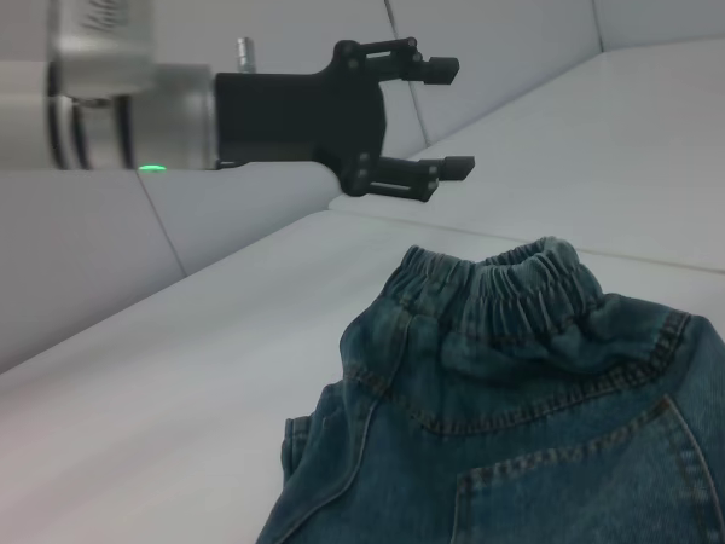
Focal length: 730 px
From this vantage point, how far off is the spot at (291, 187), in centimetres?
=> 98.4
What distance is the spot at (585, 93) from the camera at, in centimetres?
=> 102.9
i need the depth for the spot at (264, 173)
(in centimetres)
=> 95.9
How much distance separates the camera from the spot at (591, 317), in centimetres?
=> 44.0
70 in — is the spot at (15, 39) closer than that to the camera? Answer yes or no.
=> Yes
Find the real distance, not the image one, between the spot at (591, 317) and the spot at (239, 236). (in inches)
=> 23.8
